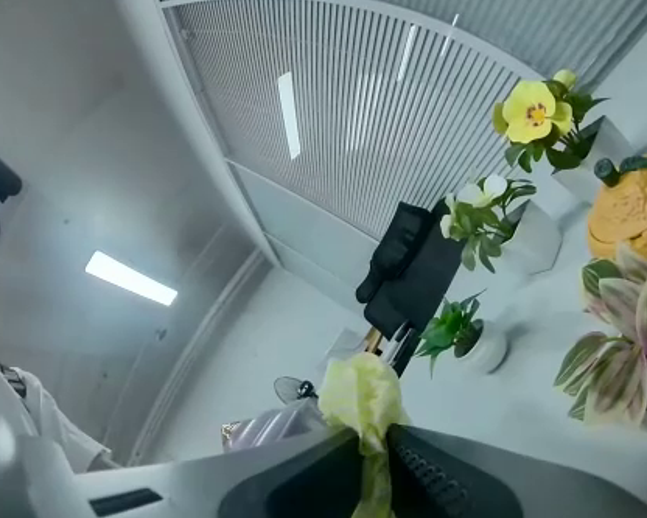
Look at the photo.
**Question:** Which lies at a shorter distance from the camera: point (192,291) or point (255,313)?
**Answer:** Point (192,291).

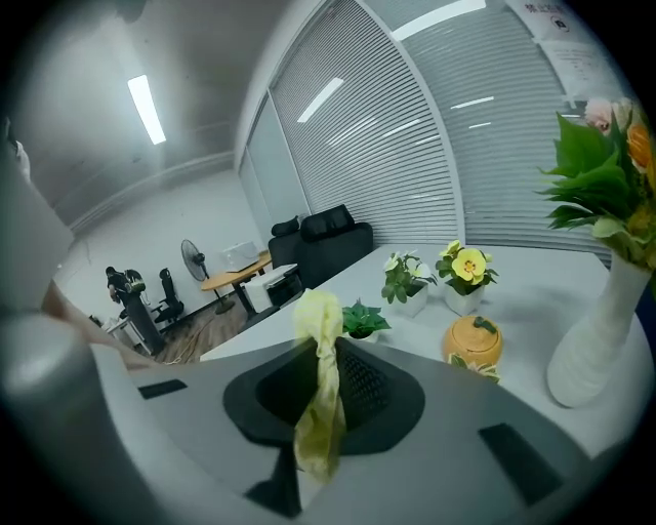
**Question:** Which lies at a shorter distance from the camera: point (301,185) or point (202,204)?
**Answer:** Point (301,185).

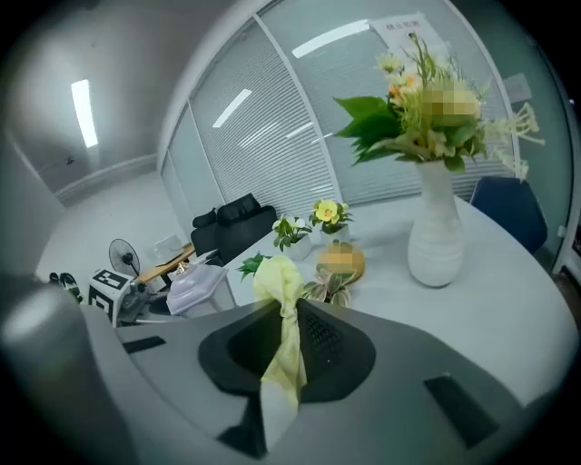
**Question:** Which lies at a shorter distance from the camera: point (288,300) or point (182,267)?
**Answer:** Point (288,300).

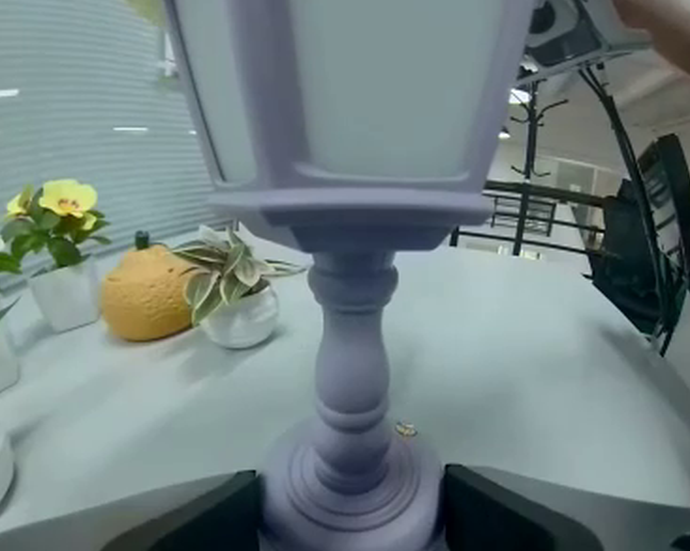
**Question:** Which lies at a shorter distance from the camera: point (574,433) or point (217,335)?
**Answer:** Point (574,433).

